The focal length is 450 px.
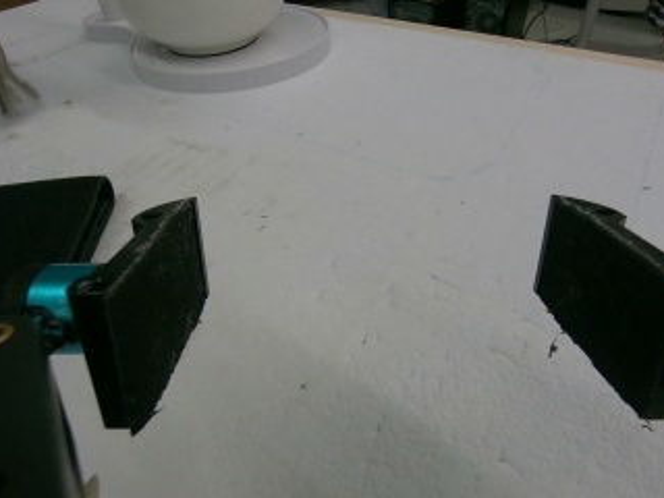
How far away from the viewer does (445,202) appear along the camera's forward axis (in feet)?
0.730

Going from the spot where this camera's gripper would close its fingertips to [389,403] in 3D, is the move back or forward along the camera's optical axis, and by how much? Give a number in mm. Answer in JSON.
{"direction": "forward", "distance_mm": 36}

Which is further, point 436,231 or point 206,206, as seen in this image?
point 206,206

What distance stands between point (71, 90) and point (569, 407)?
0.386 metres

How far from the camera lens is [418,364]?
0.519ft

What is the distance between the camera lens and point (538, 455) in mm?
133

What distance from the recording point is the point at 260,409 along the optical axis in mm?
149

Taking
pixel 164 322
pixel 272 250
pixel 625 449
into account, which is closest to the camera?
pixel 164 322

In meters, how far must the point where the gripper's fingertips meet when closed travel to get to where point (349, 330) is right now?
0.063

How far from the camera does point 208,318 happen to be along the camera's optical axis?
17.8 cm

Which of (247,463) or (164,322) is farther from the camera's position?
(247,463)

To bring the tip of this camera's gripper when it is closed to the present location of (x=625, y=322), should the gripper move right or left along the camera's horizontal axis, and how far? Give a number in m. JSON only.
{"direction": "right", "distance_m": 0.044}

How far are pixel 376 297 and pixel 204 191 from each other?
115mm

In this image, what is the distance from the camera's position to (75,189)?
21.7 cm

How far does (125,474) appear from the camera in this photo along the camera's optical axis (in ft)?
0.449

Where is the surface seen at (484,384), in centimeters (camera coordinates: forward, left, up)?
(15.1, -5.1, -4.6)

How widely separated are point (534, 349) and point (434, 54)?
27.3 cm

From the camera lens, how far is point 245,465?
137 mm

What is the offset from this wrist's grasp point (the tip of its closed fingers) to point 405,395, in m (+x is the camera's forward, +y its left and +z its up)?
(0.038, -0.015, -0.042)

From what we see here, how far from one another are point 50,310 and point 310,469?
0.090 meters

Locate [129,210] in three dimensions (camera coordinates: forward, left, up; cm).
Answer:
(23.1, 10.4, 2.0)

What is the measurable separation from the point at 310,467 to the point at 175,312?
72 mm

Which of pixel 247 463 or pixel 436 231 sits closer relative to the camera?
pixel 247 463

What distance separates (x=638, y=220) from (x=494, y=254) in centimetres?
7.2

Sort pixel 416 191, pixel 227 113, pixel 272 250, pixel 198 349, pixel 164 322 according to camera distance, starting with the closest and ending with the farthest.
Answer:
pixel 164 322 → pixel 198 349 → pixel 272 250 → pixel 416 191 → pixel 227 113

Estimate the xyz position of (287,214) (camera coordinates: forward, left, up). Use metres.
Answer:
(0.222, 0.022, 0.017)

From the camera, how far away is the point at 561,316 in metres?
0.101
